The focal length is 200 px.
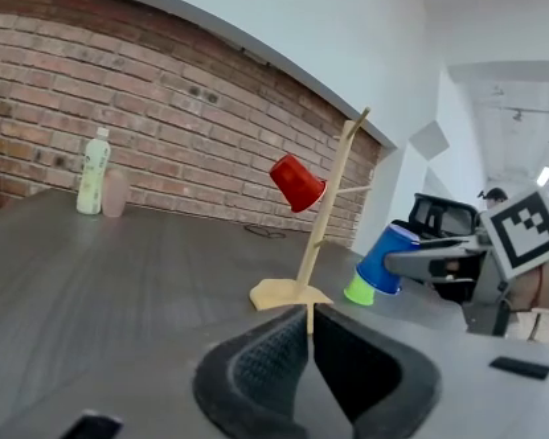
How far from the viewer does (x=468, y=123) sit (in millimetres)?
1794

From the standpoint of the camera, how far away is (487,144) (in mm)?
2419

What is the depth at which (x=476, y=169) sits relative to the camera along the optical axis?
244.4 cm

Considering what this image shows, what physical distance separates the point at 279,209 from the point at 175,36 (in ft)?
2.75

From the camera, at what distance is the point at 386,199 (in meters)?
1.11

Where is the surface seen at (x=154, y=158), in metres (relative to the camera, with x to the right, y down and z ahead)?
(-0.429, -0.207, 0.645)

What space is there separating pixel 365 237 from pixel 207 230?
989 mm

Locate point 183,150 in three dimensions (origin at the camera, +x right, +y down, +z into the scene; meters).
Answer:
(-0.337, -0.246, 0.683)

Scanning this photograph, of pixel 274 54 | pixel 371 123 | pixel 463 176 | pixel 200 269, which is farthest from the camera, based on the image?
pixel 463 176

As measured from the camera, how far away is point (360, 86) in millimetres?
801

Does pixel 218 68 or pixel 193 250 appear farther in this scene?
pixel 218 68

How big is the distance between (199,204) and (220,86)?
46.0 centimetres

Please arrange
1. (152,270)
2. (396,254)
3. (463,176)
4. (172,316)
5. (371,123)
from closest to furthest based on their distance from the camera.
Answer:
(396,254)
(172,316)
(152,270)
(371,123)
(463,176)

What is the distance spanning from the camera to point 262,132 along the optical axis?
0.80 meters

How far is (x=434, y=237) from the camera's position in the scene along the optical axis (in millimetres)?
663

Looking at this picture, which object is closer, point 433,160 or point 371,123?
point 371,123

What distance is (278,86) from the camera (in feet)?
2.51

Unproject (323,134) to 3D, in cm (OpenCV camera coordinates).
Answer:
(24.5, -44.0, 94.6)

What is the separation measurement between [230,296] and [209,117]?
0.65 m

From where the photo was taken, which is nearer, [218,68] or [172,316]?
[172,316]

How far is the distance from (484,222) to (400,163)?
1.16 m

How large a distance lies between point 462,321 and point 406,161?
3.352 feet

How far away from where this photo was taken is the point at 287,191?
0.30 meters
